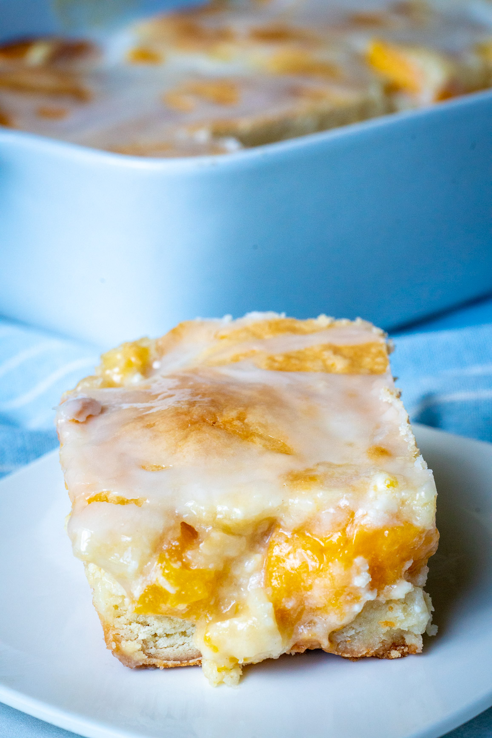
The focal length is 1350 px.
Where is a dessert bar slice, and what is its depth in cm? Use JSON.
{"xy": [249, 496], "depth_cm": 23.6}
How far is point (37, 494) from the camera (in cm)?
29.4
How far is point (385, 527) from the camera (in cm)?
23.5
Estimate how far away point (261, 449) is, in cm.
24.6
